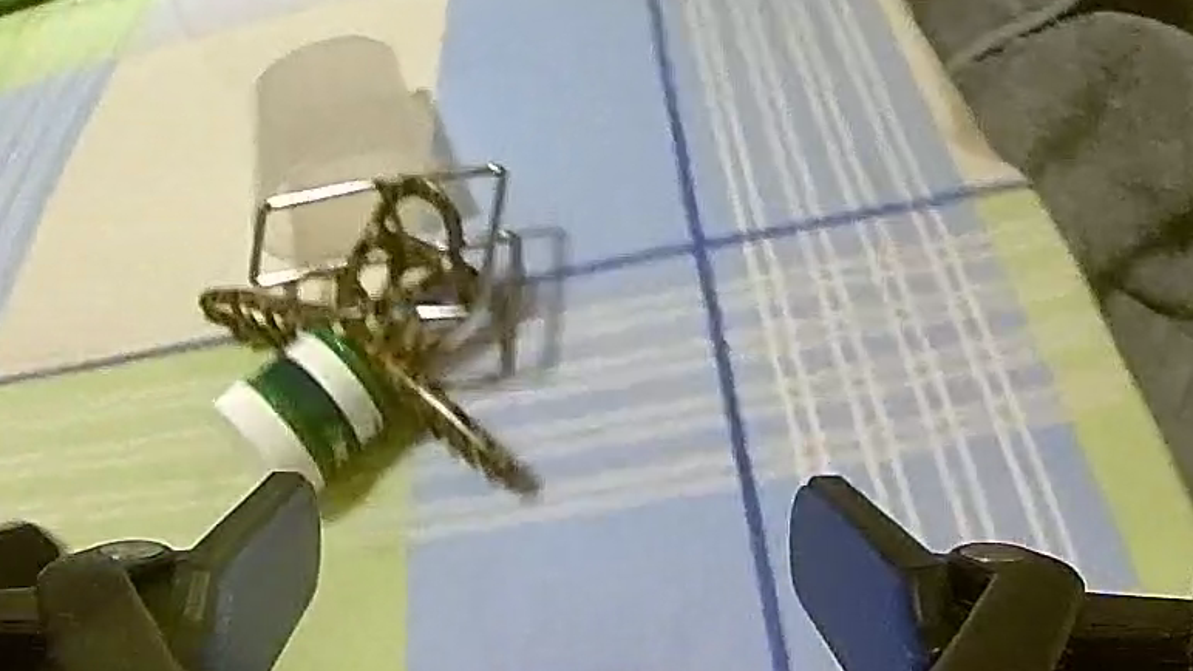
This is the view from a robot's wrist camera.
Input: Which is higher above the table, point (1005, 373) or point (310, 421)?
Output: point (310, 421)
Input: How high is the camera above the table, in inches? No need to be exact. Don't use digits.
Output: eight inches
